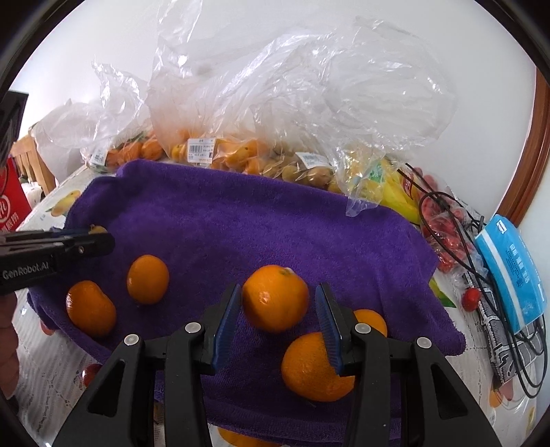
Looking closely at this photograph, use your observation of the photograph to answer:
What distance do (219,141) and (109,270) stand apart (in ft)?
0.684

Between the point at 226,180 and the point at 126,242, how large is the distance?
125mm

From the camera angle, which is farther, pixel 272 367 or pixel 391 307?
pixel 391 307

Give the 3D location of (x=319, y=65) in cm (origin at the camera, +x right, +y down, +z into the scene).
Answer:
(2.2, -9.3, 8.7)

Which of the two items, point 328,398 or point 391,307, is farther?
point 391,307

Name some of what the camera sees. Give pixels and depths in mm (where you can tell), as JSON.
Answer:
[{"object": "blue pack", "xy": [509, 271]}, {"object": "mandarin", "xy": [275, 296], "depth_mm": 113}]

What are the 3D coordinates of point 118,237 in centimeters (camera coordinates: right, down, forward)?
(-16.2, 0.3, 17.0)

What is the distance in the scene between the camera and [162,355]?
0.062 meters

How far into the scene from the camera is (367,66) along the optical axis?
0.129 m

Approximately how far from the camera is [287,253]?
18.9cm

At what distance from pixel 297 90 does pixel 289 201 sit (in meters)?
0.118

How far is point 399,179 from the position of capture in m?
0.261

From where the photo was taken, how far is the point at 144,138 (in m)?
0.285

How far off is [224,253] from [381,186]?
0.198 metres

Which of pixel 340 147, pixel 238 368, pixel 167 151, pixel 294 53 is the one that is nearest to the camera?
pixel 238 368

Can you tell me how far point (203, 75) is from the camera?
16.5 centimetres

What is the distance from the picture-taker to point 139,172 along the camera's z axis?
21.4 centimetres

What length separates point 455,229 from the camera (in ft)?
0.662
